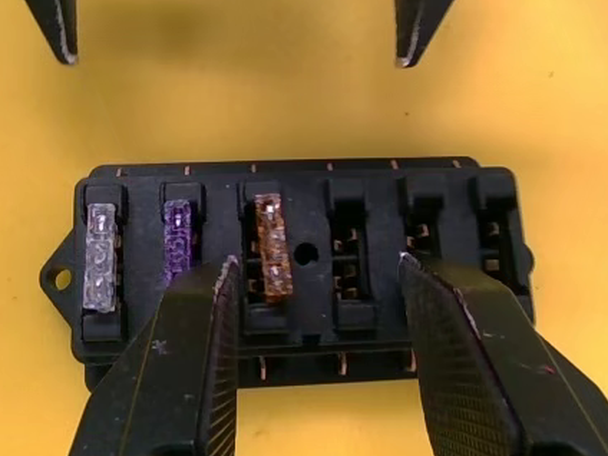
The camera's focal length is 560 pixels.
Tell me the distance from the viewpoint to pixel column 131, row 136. about 0.133 m
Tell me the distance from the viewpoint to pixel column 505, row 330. about 0.071 m
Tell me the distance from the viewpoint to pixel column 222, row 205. about 0.112 m
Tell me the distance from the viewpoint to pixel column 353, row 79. about 0.146 m
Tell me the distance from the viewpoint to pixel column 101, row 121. about 0.133 m
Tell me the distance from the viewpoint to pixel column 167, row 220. about 0.105 m
